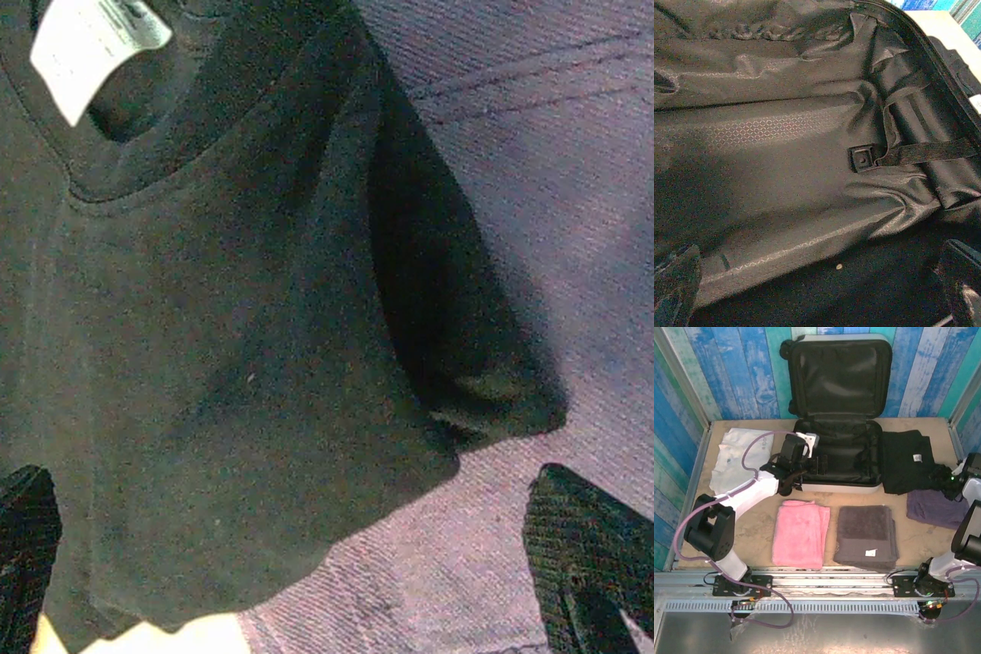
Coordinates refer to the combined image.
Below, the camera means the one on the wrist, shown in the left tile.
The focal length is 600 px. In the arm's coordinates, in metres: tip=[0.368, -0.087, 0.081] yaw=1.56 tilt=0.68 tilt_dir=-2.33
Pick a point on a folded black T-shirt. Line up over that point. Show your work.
Folded black T-shirt: at (190, 313)
Spot straight below the gripper: (316, 479)
Gap right in the image ≈ -0.046 m
Gap up in the image ≈ 0.027 m
Image right, in the arm's axes = (cos(yaw), sin(yaw)) = (cos(1.56), sin(1.56)) = (0.011, 1.000)
Image up, in the arm's axes = (-sin(yaw), cos(yaw)) = (-1.000, 0.011)
Move = gap right × image right + gap up × image up = -0.046 × (0.011, 1.000) + 0.027 × (-1.000, 0.011) = (-0.028, -0.046) m
Target = tip + move = (0.368, -0.087) + (-0.028, -0.046) = (0.340, -0.133) m
Length of the move = √((-0.028)² + (-0.046)²) = 0.054 m
Lined up to begin with (within 0.02 m)? 0.054 ≥ 0.02, so no
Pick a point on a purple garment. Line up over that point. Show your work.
Purple garment: at (615, 222)
Spot straight below the gripper: (316, 479)
Gap right in the image ≈ 0.043 m
Gap up in the image ≈ 0.045 m
Image right, in the arm's axes = (cos(yaw), sin(yaw)) = (cos(1.56), sin(1.56)) = (0.011, 1.000)
Image up, in the arm's axes = (-sin(yaw), cos(yaw)) = (-1.000, 0.011)
Move = gap right × image right + gap up × image up = 0.043 × (0.011, 1.000) + 0.045 × (-1.000, 0.011) = (-0.045, 0.043) m
Target = tip + move = (0.368, -0.087) + (-0.045, 0.043) = (0.323, -0.044) m
Length of the move = √((-0.045)² + 0.043²) = 0.062 m
Lined up to begin with (within 0.02 m)? 0.062 ≥ 0.02, so no
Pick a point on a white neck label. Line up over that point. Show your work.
White neck label: at (96, 21)
Spot straight below the gripper: (316, 479)
Gap right in the image ≈ -0.096 m
Gap up in the image ≈ 0.113 m
Image right, in the arm's axes = (cos(yaw), sin(yaw)) = (cos(1.56), sin(1.56)) = (0.011, 1.000)
Image up, in the arm's axes = (-sin(yaw), cos(yaw)) = (-1.000, 0.011)
Move = gap right × image right + gap up × image up = -0.096 × (0.011, 1.000) + 0.113 × (-1.000, 0.011) = (-0.114, -0.095) m
Target = tip + move = (0.368, -0.087) + (-0.114, -0.095) = (0.254, -0.182) m
Length of the move = √((-0.114)² + (-0.095)²) = 0.148 m
Lined up to begin with (within 0.02 m)? 0.148 ≥ 0.02, so no
